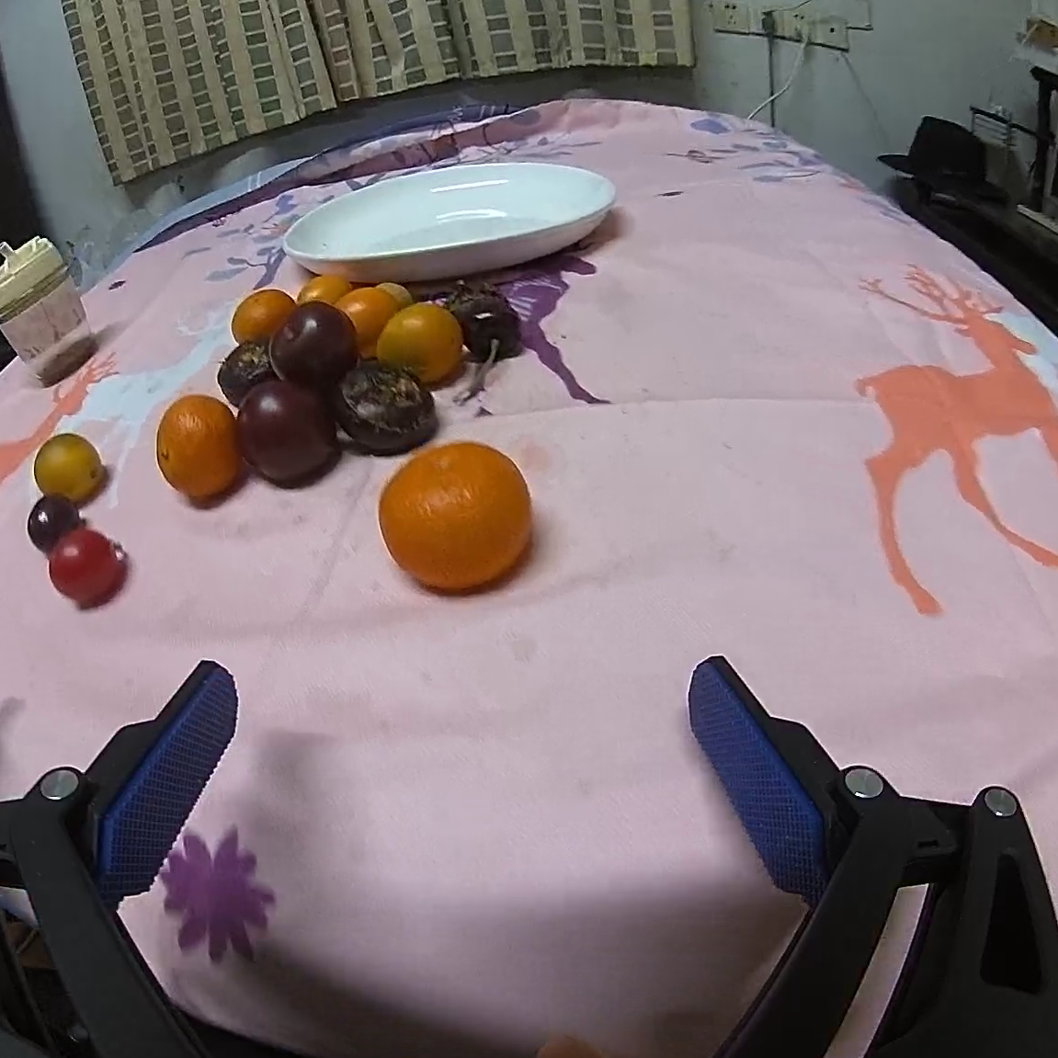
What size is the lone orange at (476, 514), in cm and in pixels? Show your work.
Actual span ≈ 4.5 cm
Edge pixels: (380, 534), (532, 504)
Span in the image = √((532 - 380)² + (534 - 504)²) = 155 px
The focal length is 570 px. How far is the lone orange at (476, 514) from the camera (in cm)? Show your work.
Depth = focal length · actual span / span in the image = 570 · 4.5 / 155 = 16.5 cm
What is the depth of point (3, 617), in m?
0.199
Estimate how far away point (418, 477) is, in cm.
16.3
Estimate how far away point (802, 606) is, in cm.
14.0
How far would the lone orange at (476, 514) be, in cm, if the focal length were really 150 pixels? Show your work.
Depth = focal length · actual span / span in the image = 150 · 4.5 / 155 = 4.4 cm
